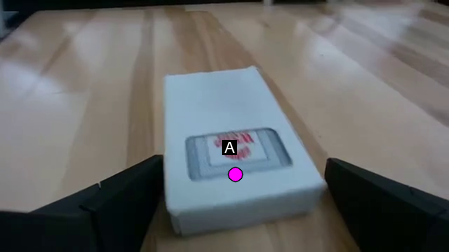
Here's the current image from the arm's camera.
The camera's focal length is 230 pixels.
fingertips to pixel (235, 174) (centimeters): 2
